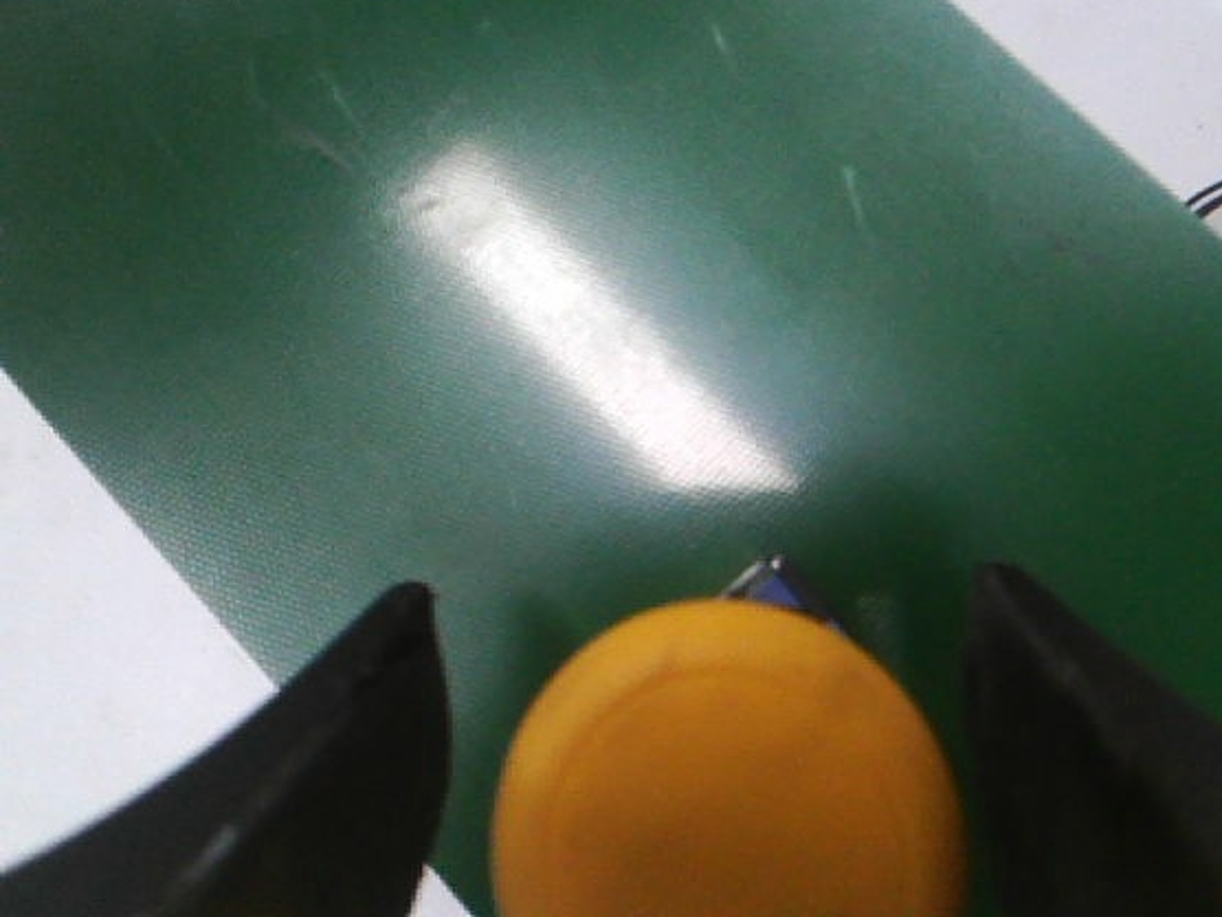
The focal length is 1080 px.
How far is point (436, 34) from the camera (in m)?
0.181
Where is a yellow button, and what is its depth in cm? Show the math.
Position in the image: (719, 761)
Edges: (508, 758), (943, 758)
Apparent size = 943 − 508 = 435 px
Real size ≈ 4.3 cm
Depth = focal length × real size / apparent size = 1080 × 4.3 / 435 = 10.7 cm
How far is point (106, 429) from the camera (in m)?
0.174
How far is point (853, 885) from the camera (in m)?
0.100
